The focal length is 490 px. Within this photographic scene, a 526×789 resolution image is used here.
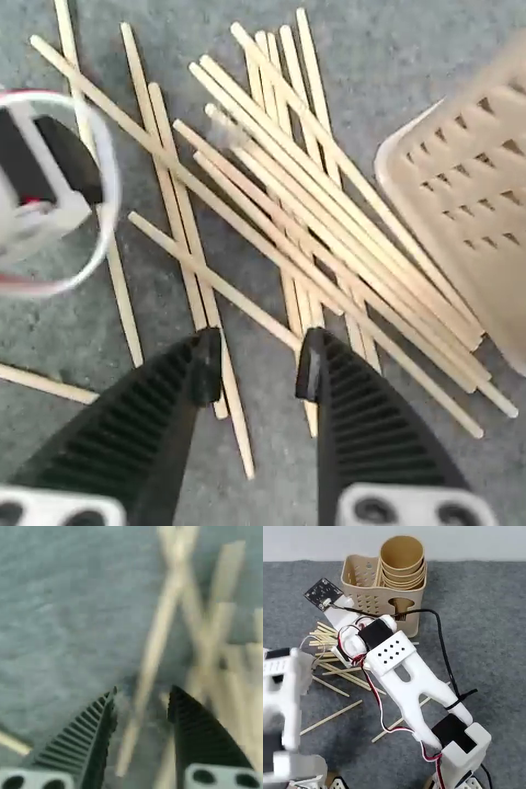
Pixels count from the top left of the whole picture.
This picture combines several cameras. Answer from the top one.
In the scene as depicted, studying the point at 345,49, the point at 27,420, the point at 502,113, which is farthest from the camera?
the point at 345,49

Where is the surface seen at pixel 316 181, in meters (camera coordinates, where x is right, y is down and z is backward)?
(0.026, -0.040, -0.241)

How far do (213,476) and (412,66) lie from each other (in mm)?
228

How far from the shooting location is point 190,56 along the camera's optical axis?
246 mm

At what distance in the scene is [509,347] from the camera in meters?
0.243

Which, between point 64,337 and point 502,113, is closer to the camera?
point 502,113

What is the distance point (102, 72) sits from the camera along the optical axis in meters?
0.242

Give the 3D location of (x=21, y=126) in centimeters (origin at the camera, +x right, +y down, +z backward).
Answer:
(-6.0, -3.4, -12.4)

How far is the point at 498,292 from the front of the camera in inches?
8.65

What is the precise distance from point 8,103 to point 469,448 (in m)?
0.245

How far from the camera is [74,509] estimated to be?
71 millimetres

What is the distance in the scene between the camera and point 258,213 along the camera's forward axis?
23.9cm

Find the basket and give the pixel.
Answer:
(513, 209)

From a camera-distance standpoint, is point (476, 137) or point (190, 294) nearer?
point (476, 137)

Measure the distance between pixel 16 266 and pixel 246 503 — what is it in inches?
6.11

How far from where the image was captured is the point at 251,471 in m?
0.235

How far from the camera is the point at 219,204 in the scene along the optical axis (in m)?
0.240

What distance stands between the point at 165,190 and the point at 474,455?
200mm
